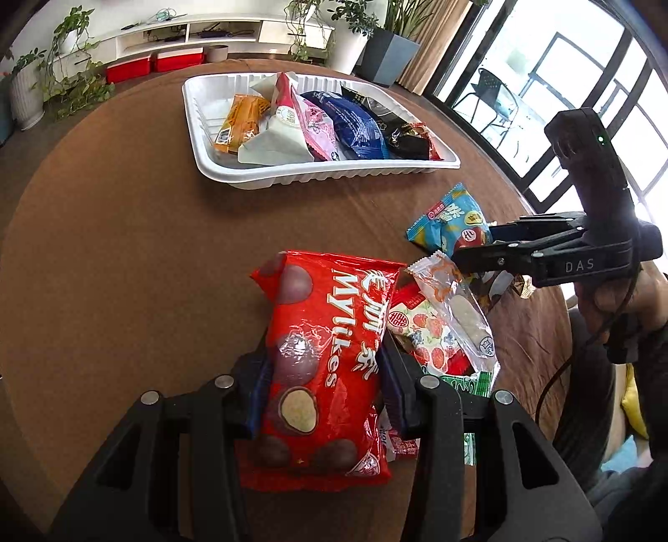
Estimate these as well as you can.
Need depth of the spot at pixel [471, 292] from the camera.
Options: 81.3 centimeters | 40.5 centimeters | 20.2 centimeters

20.2 centimeters

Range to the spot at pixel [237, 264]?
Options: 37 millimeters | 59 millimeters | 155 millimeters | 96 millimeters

155 millimeters

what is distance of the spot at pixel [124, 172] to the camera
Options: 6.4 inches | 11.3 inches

6.4 inches

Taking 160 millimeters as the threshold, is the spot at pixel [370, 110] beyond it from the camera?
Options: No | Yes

Yes

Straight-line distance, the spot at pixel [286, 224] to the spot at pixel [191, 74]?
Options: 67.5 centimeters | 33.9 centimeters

33.9 centimeters

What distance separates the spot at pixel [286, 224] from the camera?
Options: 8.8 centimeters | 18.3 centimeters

18.3 centimeters

